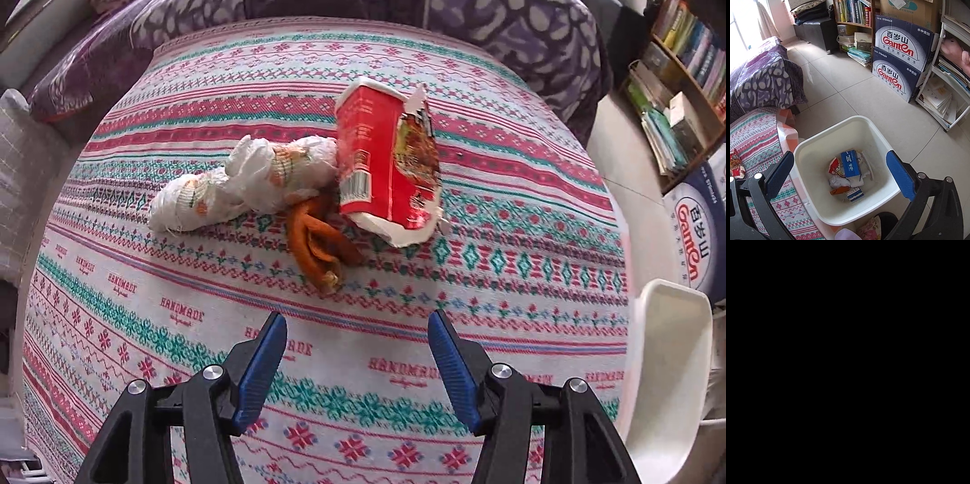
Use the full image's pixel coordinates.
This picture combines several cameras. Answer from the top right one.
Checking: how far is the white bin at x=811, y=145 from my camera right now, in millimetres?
About 277 millimetres from the camera.
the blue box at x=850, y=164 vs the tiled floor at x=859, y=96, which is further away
The tiled floor is the farther one.
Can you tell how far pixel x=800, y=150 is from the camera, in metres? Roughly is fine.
It's roughly 0.26 metres from the lens.
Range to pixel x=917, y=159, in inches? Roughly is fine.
I'd say 19 inches.
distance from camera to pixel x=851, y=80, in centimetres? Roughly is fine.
I'd say 78 centimetres.
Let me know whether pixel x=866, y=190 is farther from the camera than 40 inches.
no
